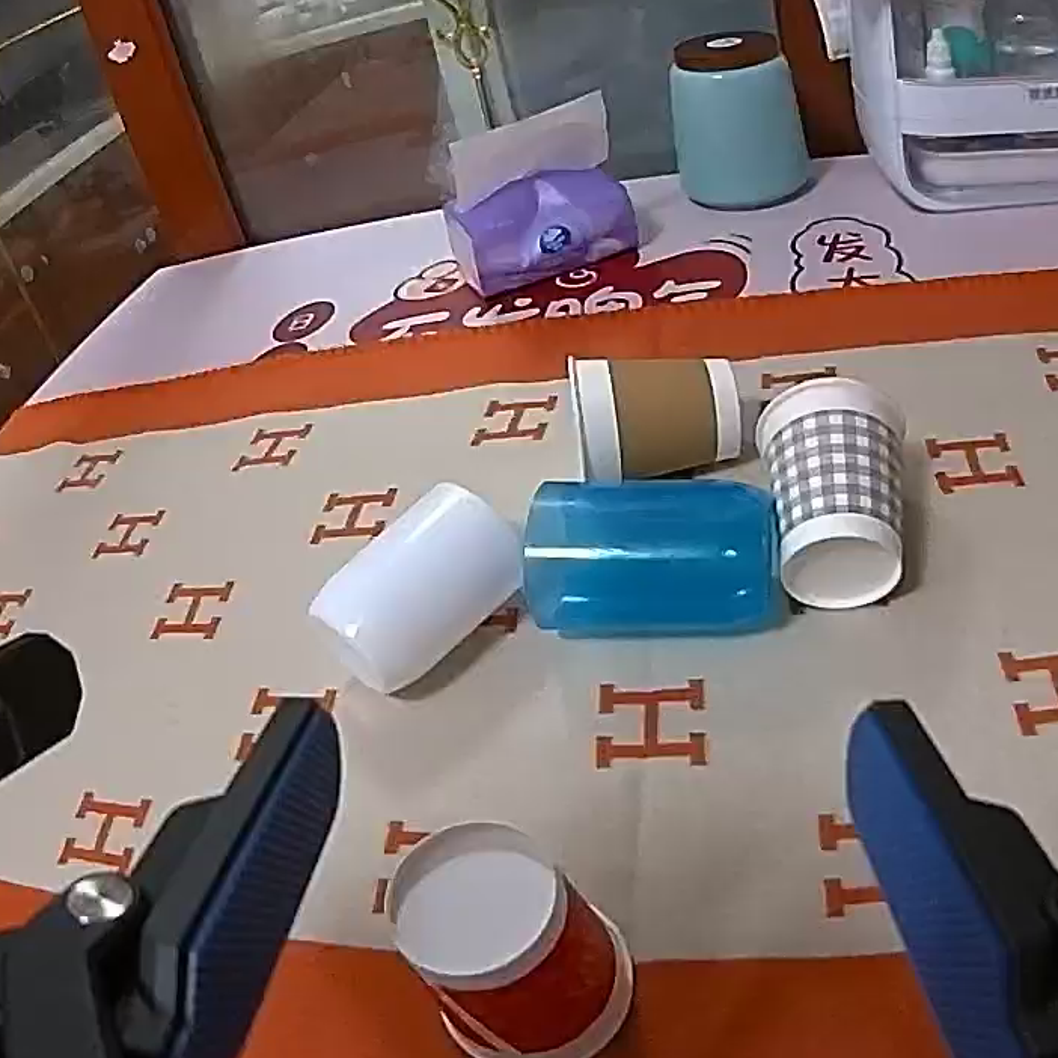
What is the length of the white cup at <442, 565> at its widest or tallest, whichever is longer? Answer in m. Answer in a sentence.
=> The estimated length of the white cup at <442, 565> is 0.095 m.
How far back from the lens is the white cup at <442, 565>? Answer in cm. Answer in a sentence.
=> The white cup at <442, 565> sits 40.5 cm from the camera.
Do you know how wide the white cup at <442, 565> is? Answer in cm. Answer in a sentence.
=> Edge to edge, the white cup at <442, 565> spans 6.0 cm.
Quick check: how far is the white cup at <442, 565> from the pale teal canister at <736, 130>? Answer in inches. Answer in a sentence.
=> The straight-line distance between the white cup at <442, 565> and the pale teal canister at <736, 130> is 18.6 in.
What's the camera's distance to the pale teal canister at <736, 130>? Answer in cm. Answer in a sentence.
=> Looking through the camera, the pale teal canister at <736, 130> is about 70.5 cm away.
